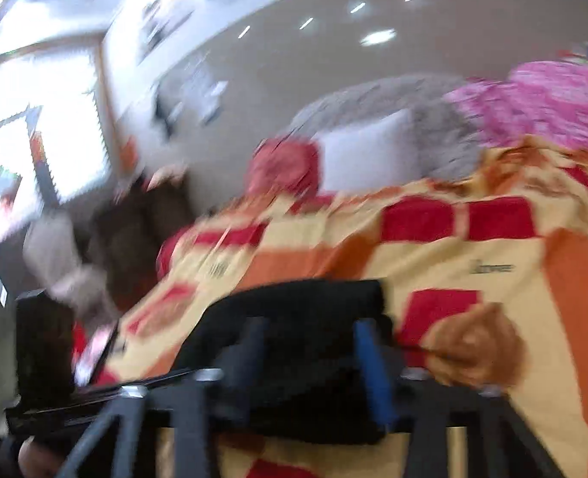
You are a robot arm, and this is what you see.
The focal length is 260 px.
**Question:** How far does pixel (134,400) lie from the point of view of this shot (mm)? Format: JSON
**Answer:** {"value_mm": 62}

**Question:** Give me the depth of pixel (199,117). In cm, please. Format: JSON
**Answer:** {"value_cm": 169.2}

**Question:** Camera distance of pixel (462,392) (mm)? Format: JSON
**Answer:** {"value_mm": 60}

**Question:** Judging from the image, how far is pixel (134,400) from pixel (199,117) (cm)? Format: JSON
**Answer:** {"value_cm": 198.6}

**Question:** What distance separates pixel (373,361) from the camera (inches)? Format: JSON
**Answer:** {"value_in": 3.4}

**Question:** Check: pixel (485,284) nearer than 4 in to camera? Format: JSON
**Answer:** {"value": false}

